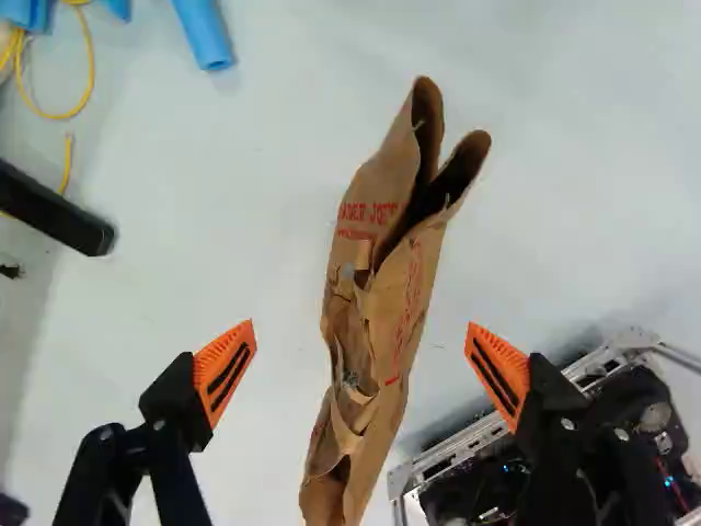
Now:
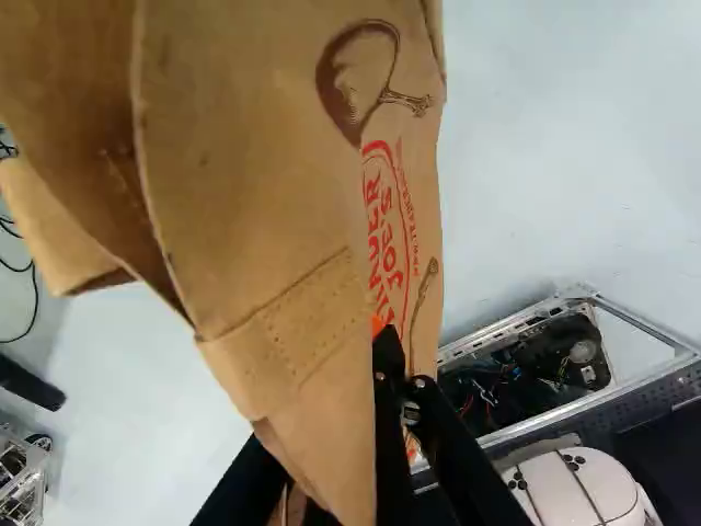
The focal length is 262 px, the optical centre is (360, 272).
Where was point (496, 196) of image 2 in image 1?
[514, 233]
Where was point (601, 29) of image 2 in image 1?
[607, 36]
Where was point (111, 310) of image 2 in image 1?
[69, 409]
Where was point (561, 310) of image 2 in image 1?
[617, 364]
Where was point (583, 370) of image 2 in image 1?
[657, 439]
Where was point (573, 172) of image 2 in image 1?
[600, 196]
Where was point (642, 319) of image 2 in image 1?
out of view
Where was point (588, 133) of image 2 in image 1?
[610, 151]
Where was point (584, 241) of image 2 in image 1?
[624, 273]
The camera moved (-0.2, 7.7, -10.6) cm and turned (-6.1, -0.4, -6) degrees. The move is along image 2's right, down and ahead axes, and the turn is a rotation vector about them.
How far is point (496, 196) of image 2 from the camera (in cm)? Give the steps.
In image 1: (514, 233)
Lens distortion: small
With the camera's turn undone = (514, 233) rotated by (6.1, 0.4, 6) degrees = (524, 221)
Shift in x = 524 - 496 = 28 px
Pixels from centre = 524 - 360 = 164 px
Depth = (focal length * move right - pixels from centre * move ahead) / shift = (262 * (-0.2) - 164 * (-10.6)) / 28 = (-52.4 - (-1738.4)) / 28 = 1686 / 28 = 60.2 cm
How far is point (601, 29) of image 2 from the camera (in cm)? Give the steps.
In image 1: (607, 36)
Lens distortion: too large to triangulate
Depth ~ 48.9 cm
